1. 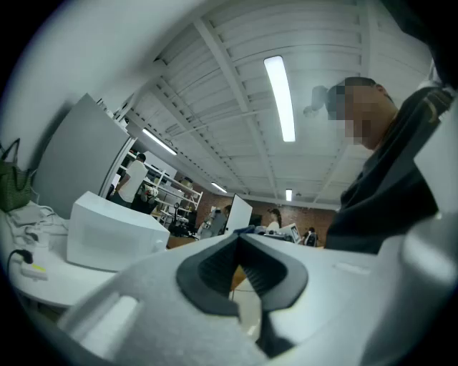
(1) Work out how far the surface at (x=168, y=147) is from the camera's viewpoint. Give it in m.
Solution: 2.61
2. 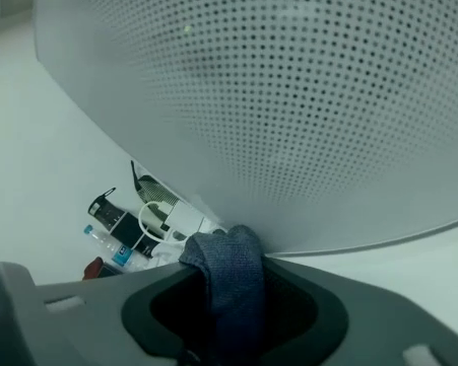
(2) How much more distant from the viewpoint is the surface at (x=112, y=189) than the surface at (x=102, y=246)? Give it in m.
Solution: 0.09
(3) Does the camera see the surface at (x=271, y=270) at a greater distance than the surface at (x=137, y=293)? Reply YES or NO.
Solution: YES.
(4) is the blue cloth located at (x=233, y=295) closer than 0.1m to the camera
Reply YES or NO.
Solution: YES.
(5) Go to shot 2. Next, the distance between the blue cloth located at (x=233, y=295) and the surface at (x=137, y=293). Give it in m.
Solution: 0.05
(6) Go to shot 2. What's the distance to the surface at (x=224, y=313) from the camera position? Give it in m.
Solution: 0.08
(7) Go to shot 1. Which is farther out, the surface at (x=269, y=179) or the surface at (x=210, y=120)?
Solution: surface at (x=269, y=179)
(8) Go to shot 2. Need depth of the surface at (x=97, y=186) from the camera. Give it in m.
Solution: 0.45
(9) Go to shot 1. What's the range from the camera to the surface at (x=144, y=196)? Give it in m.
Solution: 1.57
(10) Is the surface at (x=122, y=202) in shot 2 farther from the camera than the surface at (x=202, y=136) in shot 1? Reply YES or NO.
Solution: NO.
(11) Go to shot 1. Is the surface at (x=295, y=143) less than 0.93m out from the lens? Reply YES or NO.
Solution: NO.
